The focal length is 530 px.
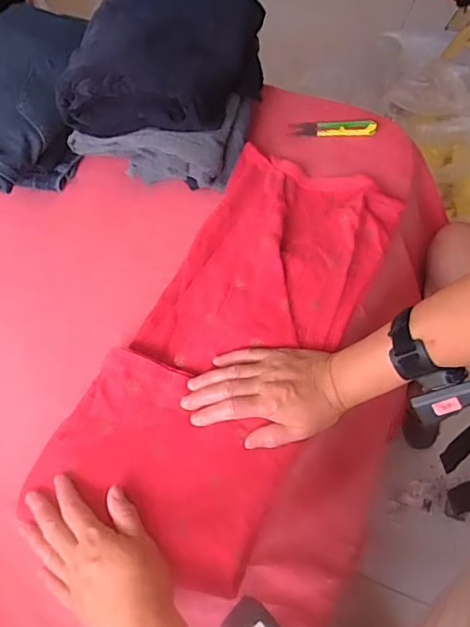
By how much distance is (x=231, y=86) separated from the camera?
683 millimetres

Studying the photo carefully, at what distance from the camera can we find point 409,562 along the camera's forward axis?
0.920 meters

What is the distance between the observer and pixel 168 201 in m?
0.715

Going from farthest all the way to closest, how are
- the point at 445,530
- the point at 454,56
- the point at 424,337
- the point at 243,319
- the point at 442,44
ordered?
the point at 442,44 → the point at 454,56 → the point at 445,530 → the point at 243,319 → the point at 424,337

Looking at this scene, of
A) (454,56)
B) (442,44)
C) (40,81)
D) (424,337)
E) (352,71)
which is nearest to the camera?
(424,337)

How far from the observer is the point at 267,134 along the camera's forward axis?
714mm

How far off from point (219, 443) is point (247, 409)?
0.139 feet

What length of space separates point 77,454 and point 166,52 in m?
0.450

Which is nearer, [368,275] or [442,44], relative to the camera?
[368,275]

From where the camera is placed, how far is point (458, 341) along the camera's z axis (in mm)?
412

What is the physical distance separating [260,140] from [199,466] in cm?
42.9

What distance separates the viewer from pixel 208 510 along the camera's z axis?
0.468m

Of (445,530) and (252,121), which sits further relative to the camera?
(445,530)

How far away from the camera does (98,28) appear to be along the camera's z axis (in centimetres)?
63.6

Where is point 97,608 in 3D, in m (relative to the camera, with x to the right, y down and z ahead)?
(-0.106, 0.230, 0.415)

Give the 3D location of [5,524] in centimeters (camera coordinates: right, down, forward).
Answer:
(-21.9, 20.2, 51.9)

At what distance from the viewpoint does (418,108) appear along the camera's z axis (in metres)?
1.267

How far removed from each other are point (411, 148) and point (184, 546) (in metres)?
0.581

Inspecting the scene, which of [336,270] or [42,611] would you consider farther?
[336,270]

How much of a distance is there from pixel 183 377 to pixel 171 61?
35.6cm

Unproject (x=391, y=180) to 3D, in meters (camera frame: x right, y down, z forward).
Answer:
(0.209, -0.176, 0.693)

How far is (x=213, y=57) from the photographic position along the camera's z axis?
654 millimetres

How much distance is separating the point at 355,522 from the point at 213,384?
30.5cm
